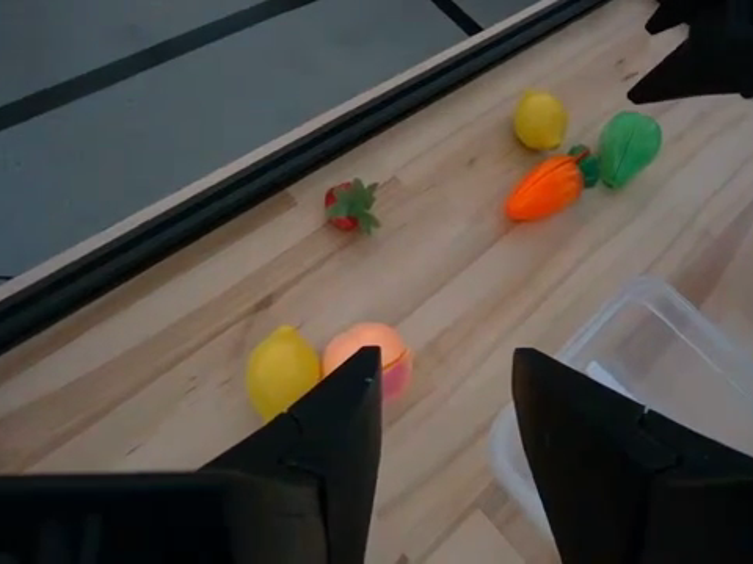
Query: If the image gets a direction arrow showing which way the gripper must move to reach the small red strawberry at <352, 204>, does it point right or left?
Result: left
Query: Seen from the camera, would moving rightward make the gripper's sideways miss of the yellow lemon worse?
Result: yes
